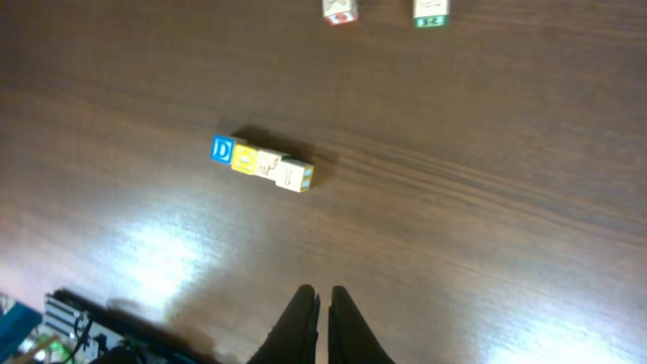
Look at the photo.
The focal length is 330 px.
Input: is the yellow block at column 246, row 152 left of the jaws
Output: yes
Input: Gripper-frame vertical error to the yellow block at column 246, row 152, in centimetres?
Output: Shift 5.8 cm down.
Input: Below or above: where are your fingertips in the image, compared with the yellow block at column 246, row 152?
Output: In the image, the fingertips are below the yellow block at column 246, row 152.
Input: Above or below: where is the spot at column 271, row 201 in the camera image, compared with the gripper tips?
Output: The spot at column 271, row 201 appears above the gripper tips in the camera image.
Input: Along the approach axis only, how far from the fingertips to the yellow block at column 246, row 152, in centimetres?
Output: That'd be 29.3 cm.
